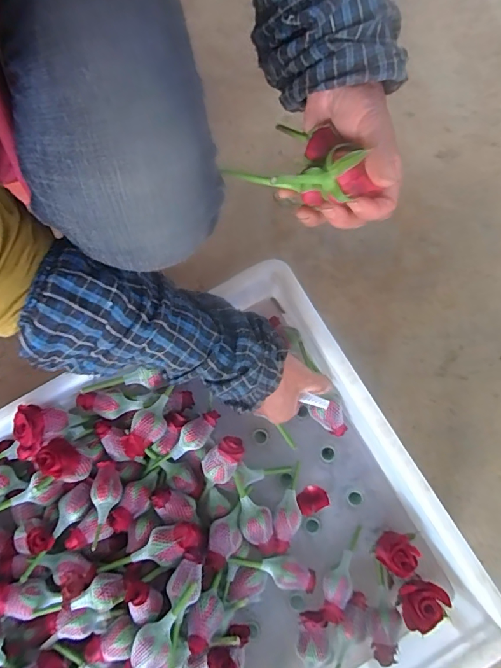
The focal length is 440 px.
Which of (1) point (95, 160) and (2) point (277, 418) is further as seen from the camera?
(2) point (277, 418)

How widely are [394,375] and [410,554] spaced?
0.814 feet

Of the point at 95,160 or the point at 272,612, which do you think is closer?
the point at 95,160

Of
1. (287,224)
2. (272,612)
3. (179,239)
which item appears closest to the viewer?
(179,239)

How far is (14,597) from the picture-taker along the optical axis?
42.2 centimetres

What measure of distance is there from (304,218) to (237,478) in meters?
0.285

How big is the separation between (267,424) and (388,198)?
0.956ft

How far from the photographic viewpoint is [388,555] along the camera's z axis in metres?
0.452

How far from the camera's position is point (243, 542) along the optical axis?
46.9cm

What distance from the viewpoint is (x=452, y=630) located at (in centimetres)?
44.2

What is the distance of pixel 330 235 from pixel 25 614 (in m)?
0.575

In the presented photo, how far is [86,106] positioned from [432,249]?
56.8 cm

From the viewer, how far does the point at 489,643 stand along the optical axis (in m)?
0.404

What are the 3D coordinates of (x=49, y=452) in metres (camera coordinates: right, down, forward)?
(-0.195, 0.115, 0.432)

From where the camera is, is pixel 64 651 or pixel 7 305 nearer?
pixel 7 305

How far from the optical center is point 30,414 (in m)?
0.429

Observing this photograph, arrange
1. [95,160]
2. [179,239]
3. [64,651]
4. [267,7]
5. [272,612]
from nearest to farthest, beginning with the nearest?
[95,160]
[179,239]
[267,7]
[64,651]
[272,612]

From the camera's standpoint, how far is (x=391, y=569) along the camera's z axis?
1.477 ft

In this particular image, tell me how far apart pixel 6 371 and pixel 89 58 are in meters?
0.496

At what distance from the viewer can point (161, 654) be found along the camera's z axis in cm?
39.4

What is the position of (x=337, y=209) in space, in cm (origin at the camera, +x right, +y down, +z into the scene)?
(6.5, -9.3, 33.2)

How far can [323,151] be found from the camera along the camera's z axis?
1.115 feet

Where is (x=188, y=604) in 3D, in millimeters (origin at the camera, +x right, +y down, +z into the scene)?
(-58, 253, 416)
